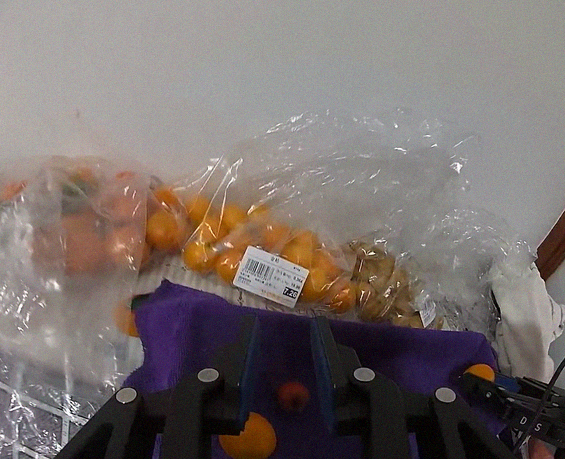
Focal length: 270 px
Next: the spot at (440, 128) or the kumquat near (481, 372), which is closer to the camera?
I'd say the kumquat near (481, 372).

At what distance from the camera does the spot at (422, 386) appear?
I'd estimate 8.0 inches.

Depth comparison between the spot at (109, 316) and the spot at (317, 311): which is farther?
The spot at (317, 311) is farther.

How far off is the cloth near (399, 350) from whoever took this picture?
The camera is 8.3 inches from the cloth near (399, 350).

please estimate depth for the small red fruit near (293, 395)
Roughly 6.4 inches from the viewpoint.

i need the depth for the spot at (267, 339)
It's about 7.0 inches away.

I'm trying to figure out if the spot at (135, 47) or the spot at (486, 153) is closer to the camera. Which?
The spot at (135, 47) is closest.

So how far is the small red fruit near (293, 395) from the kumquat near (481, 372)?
Looks like 7.5 inches.

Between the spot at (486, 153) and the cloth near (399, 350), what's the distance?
About 11.3 inches, straight-line.

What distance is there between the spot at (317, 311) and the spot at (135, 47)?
Close to 12.0 inches.

